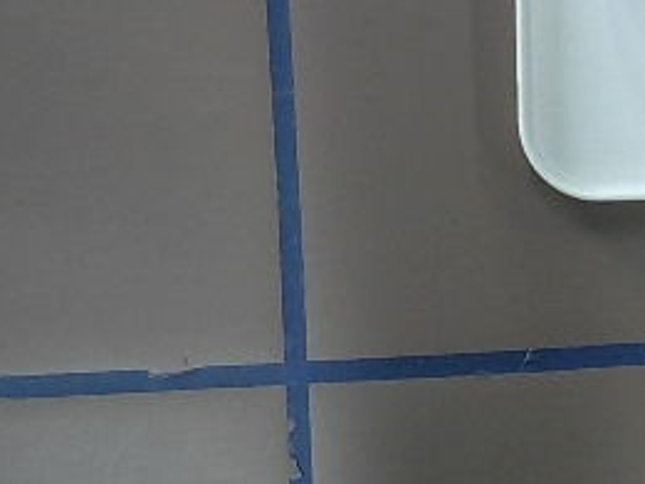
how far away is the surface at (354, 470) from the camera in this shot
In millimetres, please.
493 millimetres.
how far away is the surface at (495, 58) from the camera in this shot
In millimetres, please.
502 millimetres.
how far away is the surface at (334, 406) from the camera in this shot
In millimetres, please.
494 millimetres.
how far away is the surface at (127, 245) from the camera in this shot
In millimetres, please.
500 millimetres.
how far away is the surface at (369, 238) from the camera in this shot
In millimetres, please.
498 millimetres.
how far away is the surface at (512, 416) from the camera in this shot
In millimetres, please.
491 millimetres.
